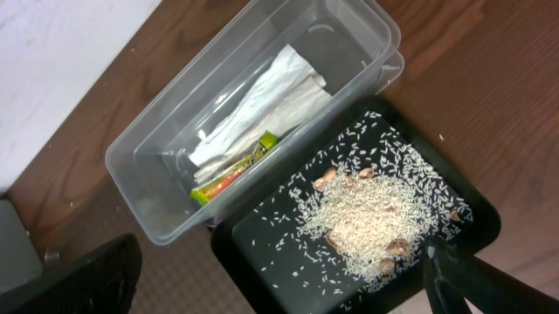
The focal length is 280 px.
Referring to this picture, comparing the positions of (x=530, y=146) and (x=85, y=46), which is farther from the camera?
(x=85, y=46)

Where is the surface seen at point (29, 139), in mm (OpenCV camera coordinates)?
(-418, -28, 473)

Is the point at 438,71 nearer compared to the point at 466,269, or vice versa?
the point at 466,269

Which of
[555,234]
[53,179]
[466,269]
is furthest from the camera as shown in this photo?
[53,179]

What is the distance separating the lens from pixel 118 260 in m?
0.082

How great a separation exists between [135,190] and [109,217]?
17.4cm

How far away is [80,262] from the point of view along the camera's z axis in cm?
7.0

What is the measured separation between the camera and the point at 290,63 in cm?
34.7

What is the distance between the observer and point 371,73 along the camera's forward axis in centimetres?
27.1

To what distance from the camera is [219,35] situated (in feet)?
0.994

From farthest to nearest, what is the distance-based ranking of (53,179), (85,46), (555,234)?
(53,179), (85,46), (555,234)

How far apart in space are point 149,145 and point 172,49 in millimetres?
163

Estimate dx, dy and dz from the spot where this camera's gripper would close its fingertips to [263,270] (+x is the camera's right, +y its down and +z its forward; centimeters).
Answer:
(-1.7, 11.5, 27.2)

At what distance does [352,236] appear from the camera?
33.4cm

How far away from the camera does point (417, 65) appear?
320 mm

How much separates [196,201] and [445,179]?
30.2 centimetres

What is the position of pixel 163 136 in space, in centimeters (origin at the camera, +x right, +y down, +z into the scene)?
(-14.7, -2.5, 36.7)

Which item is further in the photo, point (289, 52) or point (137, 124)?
point (289, 52)

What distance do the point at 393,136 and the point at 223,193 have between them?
20.4 cm

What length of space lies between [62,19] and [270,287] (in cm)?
44.0

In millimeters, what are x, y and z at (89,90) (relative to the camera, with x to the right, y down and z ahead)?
(-316, -111, 473)

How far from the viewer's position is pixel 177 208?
358 mm

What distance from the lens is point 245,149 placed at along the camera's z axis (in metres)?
0.355

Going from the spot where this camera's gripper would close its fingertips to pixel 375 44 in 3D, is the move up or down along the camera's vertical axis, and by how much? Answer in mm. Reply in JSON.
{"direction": "up", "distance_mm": 149}

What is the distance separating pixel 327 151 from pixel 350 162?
0.031 m

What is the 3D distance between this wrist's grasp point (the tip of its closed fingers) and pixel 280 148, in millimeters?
219

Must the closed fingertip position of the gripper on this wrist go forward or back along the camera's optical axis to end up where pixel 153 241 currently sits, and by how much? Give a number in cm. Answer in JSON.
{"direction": "forward", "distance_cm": 20.3}
